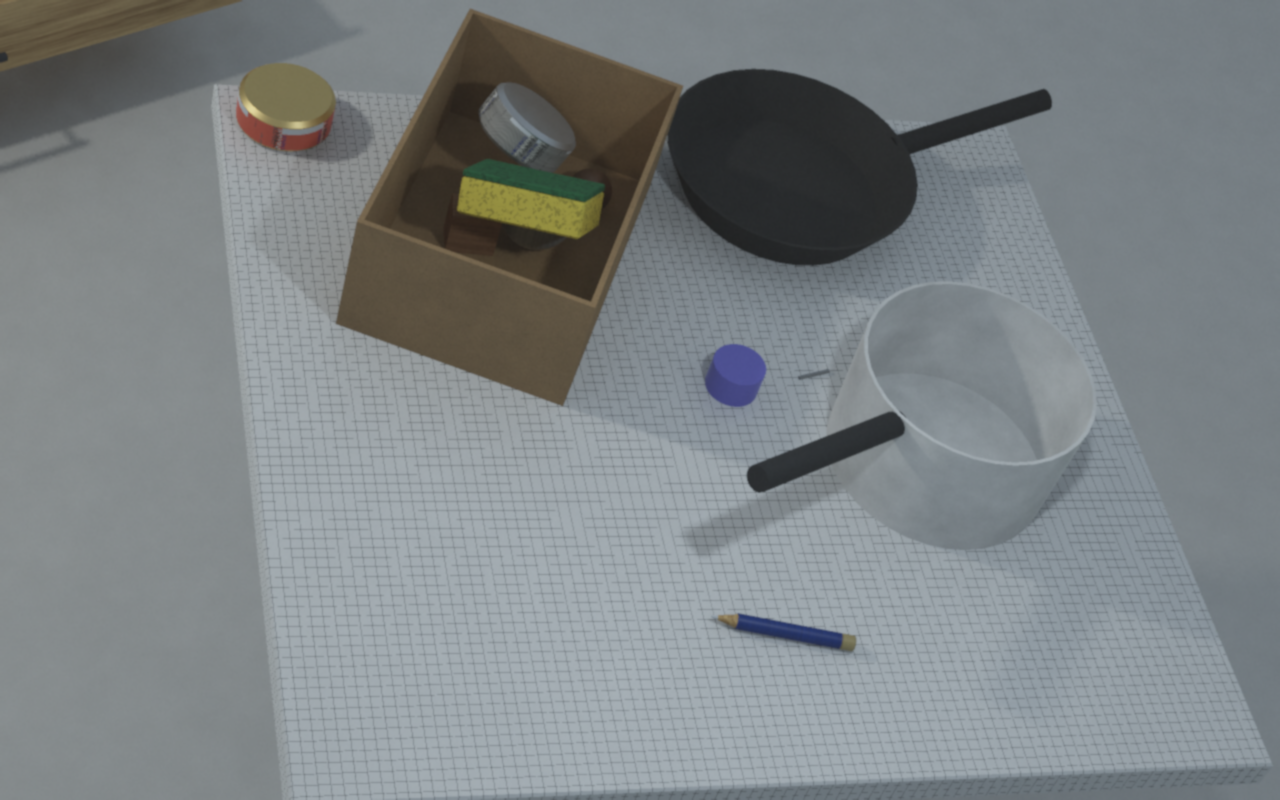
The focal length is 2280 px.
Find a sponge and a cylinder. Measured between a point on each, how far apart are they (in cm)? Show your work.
Sponge: pixel (530, 198), depth: about 187.5 cm
Cylinder: pixel (735, 375), depth: about 191.9 cm
Difference across the image: about 22.3 cm
Depth difference = 191.9 - 187.5 = 4.4 cm
Straight-line distance = sqrt(difference across the image^2 + depth difference^2) = sqrt(22.3^2 + 4.4^2) = 22.7 cm
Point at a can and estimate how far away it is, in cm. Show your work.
Position in the image: (285, 107)
Opposite edges: (238, 97), (333, 116)
Span in the image = sqrt((333 - 238)^2 + (116 - 97)^2) = 97 px
Actual span: about 8.4 cm
Distance = focal length * actual span / span in the image = 2280 * 8.4 / 97 = 197.4 cm
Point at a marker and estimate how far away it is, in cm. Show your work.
Position in the image: (789, 631)
Opposite edges: (711, 616), (855, 644)
Span in the image = sqrt((855 - 711)^2 + (644 - 616)^2) = 147 px
Actual span: about 11.6 cm
Distance = focal length * actual span / span in the image = 2280 * 11.6 / 147 = 179.9 cm
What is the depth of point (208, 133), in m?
2.940
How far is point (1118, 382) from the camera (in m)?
3.041
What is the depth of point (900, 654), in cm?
180.1
